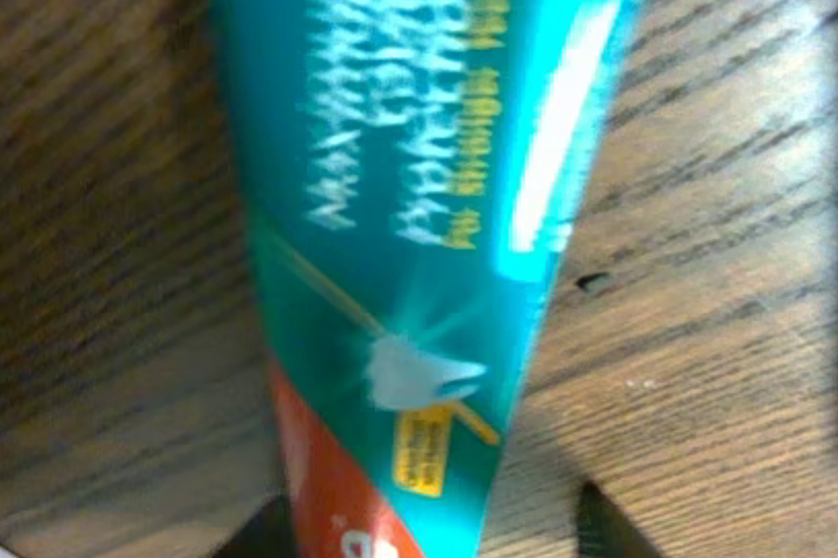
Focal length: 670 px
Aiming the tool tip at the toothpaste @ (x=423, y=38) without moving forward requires 0.1 cm right and 6.8 cm up.
